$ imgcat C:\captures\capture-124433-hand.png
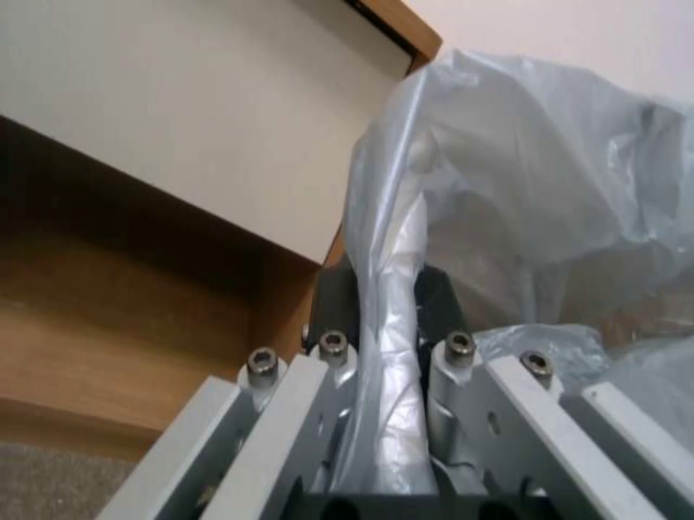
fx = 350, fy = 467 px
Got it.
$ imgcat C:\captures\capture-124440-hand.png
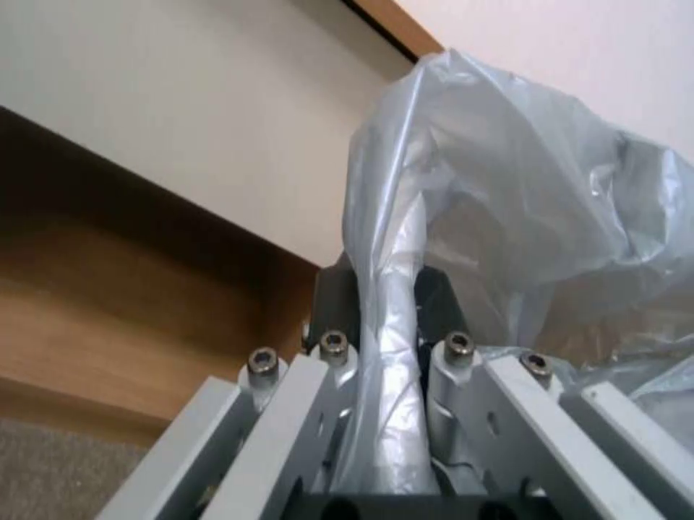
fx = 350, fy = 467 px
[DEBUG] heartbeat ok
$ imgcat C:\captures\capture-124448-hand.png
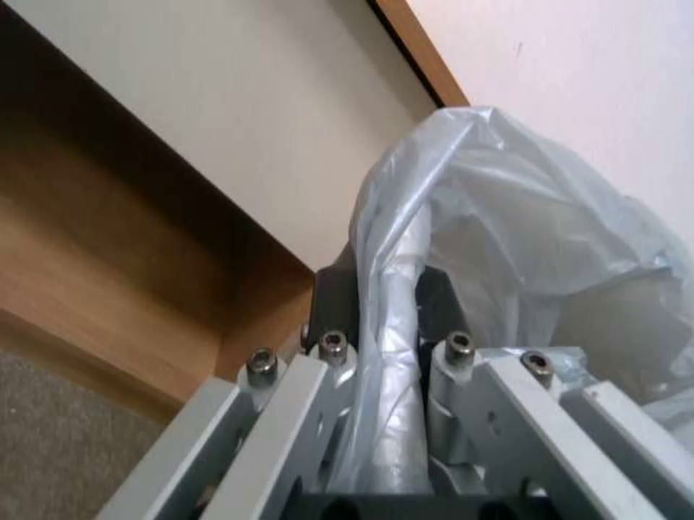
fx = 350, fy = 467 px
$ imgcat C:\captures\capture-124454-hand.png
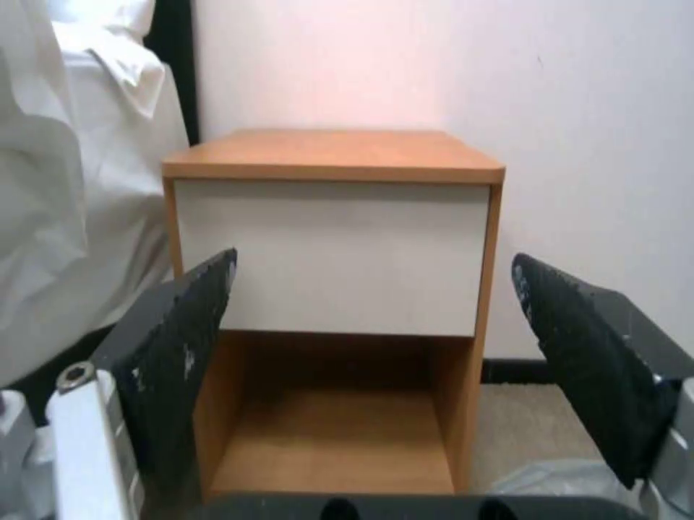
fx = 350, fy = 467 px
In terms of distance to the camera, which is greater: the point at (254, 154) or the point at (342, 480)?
The point at (342, 480).

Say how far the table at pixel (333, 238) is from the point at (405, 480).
~324 millimeters

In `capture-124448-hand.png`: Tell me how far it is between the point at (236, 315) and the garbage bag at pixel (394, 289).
Around 387 millimeters, point to point.

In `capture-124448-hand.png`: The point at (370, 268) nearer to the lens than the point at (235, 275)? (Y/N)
Y

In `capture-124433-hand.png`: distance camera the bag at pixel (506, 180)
143 millimeters.

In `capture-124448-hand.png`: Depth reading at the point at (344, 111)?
239 millimeters, roughly.

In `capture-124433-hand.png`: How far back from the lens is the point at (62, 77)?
Looks like 212 millimeters.

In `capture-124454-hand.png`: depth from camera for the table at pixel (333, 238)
Depth: 410 millimeters.

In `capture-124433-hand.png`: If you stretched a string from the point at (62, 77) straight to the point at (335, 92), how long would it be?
Best guess: 168 millimeters.

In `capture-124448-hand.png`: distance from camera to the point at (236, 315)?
It's roughly 460 millimeters from the lens.

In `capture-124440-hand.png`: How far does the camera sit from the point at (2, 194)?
It's about 426 millimeters away.

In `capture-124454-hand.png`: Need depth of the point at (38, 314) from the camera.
I'd say 304 millimeters.

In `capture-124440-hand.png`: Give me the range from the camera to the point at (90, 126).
The depth is 227 millimeters.

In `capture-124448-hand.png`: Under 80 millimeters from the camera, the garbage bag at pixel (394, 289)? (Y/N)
N

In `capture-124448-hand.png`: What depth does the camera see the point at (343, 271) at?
128 millimeters from the camera.

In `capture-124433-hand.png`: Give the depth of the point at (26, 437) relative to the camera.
It's about 345 millimeters away.

